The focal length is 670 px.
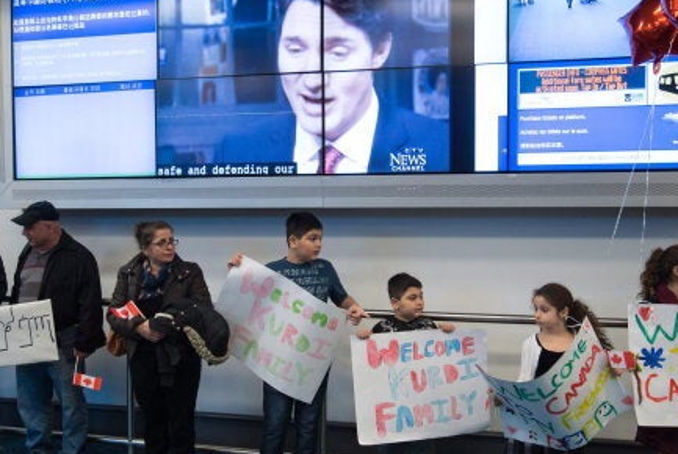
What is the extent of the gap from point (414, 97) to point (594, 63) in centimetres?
89

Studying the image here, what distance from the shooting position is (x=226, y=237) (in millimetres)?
3962

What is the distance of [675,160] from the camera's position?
3.24 metres

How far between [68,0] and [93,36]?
28cm

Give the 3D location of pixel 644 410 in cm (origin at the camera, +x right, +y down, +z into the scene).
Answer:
(123, 74, 270)

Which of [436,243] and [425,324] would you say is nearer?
[425,324]

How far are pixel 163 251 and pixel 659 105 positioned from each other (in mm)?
2467

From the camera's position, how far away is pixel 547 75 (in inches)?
131

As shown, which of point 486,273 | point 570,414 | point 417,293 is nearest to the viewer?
point 570,414

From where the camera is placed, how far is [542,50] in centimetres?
334

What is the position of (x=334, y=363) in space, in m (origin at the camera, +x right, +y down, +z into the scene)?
(-0.03, 0.78, 3.81)

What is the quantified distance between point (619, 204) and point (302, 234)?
1553 millimetres

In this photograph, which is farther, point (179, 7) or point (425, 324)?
point (179, 7)

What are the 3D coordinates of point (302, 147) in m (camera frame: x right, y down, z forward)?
(-0.20, -0.43, 3.64)

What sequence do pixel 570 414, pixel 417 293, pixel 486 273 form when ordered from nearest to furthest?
pixel 570 414
pixel 417 293
pixel 486 273

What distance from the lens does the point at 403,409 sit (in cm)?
302

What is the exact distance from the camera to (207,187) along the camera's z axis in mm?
3753

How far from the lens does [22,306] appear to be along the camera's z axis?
3.38 m

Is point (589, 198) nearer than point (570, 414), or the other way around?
point (570, 414)

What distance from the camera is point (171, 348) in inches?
123

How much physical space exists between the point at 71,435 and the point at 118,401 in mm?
624

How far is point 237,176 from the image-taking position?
3717mm

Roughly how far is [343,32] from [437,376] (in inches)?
72.4
